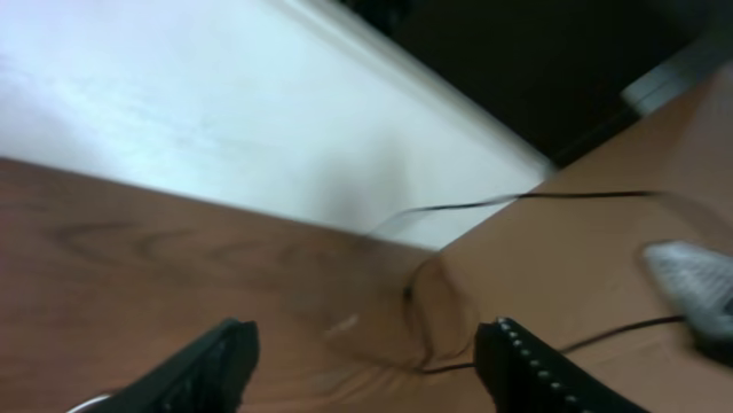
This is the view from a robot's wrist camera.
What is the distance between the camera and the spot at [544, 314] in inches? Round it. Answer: 34
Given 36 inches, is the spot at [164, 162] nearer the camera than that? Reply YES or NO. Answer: YES
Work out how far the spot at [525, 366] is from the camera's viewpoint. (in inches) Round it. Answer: 3
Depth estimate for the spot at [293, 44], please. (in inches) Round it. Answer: 18
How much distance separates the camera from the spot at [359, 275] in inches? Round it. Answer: 32
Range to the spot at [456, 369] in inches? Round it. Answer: 34
